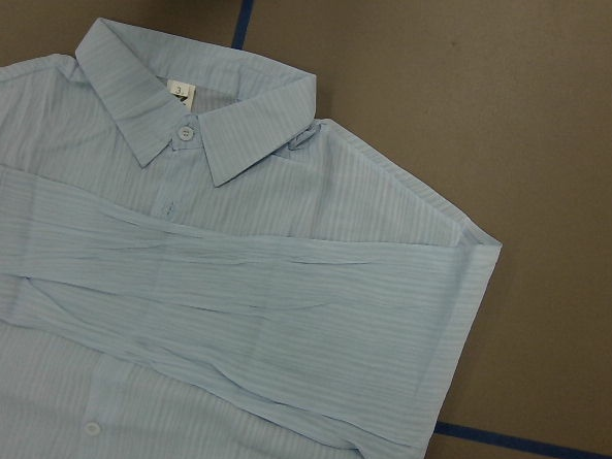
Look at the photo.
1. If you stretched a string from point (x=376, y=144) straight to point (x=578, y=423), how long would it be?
277 mm
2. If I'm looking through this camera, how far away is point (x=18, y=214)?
410 mm
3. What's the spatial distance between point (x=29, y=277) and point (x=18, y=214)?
56 mm
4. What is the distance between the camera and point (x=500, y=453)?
375 mm
